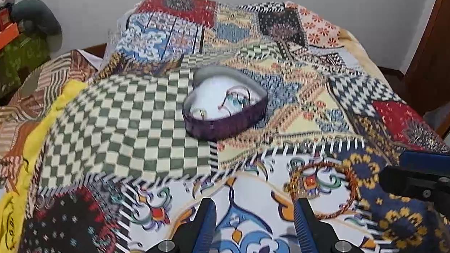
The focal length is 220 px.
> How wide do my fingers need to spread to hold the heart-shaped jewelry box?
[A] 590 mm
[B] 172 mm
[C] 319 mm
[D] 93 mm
D
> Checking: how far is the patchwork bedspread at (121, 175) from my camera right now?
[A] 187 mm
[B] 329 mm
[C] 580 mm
A
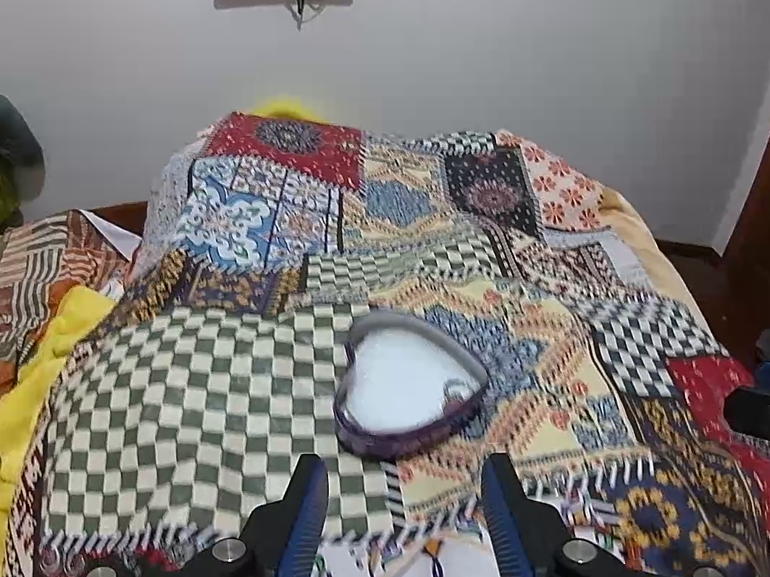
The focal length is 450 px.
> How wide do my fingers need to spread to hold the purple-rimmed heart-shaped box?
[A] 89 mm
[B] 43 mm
A
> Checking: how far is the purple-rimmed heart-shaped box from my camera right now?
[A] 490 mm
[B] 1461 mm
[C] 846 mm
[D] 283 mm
D
